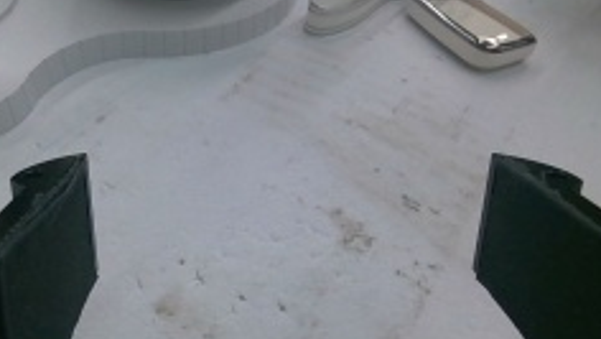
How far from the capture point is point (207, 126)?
0.807 ft

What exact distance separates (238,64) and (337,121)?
2.40 inches

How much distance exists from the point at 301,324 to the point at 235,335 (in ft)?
0.074

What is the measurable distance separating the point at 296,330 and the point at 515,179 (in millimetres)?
105

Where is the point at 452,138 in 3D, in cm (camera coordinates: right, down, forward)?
(6.8, -1.4, 26.4)

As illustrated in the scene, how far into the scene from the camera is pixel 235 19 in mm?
286

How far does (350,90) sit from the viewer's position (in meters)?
0.279

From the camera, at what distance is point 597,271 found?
0.268ft

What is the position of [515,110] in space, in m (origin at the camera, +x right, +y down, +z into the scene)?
(0.104, -0.029, 0.286)

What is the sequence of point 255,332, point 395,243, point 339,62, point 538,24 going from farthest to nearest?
point 538,24
point 339,62
point 395,243
point 255,332

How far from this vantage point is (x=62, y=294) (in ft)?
0.276

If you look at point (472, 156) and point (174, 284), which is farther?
point (472, 156)

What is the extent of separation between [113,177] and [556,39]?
267 millimetres

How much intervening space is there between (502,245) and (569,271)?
1.9 cm

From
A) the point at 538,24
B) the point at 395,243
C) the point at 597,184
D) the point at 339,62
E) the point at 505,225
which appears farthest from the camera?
the point at 538,24

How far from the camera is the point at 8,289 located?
0.066m

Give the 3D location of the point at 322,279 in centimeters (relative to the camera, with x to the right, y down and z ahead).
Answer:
(0.7, 3.9, 19.9)

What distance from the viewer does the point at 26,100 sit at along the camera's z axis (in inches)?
9.20

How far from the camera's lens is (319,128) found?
0.839ft

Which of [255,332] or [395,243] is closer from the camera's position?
[255,332]

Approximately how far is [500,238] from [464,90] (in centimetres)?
19.8

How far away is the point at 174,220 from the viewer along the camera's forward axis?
0.680 feet

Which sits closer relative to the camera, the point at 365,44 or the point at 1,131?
the point at 1,131
